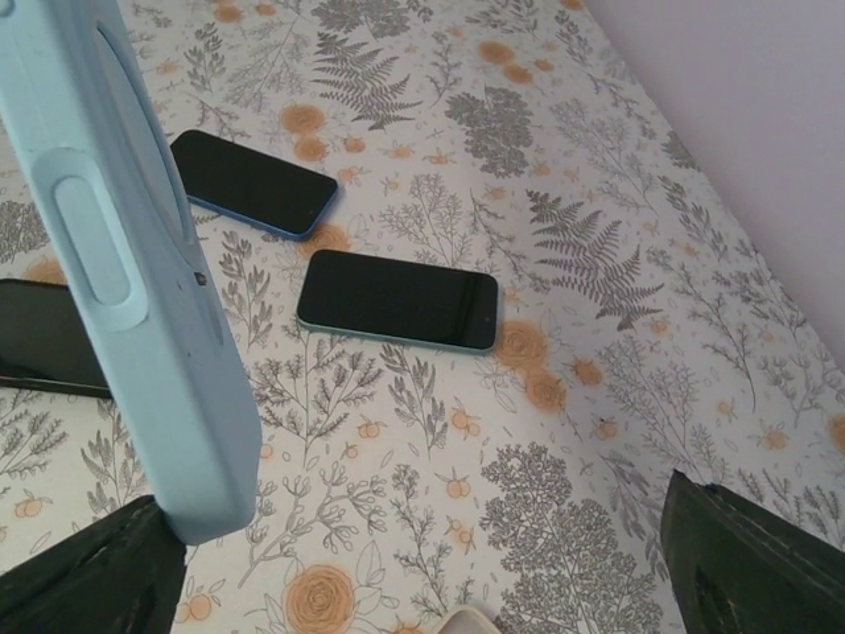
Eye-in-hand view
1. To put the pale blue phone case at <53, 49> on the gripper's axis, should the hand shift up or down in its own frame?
up
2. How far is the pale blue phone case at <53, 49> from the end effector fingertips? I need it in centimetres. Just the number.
9.2
